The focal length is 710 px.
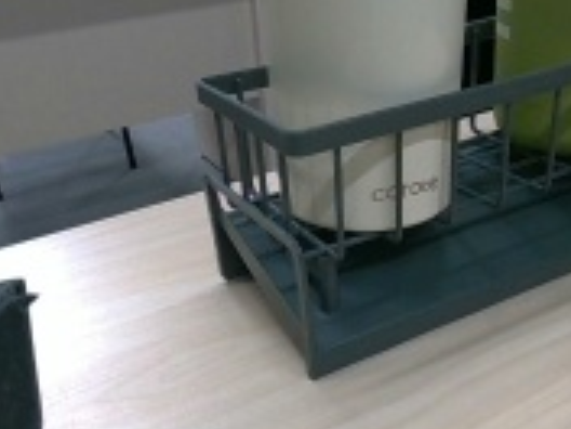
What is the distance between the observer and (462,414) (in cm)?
25.8

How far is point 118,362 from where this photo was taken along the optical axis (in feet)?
1.00

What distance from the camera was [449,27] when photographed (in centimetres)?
26.5

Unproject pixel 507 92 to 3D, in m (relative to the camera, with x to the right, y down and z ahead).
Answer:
(0.087, -0.048, 0.279)

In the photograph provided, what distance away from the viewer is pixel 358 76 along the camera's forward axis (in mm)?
260

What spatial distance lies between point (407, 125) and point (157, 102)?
142.4 cm

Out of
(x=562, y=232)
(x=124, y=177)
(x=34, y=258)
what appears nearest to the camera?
(x=562, y=232)

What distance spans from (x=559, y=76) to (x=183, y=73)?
141.3cm

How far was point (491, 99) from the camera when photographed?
275 millimetres

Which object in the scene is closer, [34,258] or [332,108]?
[332,108]

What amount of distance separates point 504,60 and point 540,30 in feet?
0.08

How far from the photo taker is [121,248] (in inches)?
15.83

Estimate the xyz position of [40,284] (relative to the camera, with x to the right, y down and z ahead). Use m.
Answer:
(-0.129, 0.037, 0.371)

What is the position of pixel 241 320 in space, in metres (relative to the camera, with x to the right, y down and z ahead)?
(-0.020, 0.049, 0.327)

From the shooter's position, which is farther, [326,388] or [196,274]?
[196,274]

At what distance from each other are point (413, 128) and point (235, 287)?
135 millimetres

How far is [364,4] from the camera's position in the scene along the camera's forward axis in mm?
249

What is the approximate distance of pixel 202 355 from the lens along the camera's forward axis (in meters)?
0.30

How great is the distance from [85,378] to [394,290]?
0.14 meters

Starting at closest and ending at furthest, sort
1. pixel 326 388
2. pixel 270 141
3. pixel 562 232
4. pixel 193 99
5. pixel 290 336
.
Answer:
1. pixel 270 141
2. pixel 326 388
3. pixel 290 336
4. pixel 562 232
5. pixel 193 99

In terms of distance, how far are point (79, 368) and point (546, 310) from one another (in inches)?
8.22

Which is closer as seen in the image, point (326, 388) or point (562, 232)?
point (326, 388)

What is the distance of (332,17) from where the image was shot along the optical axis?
0.831 ft
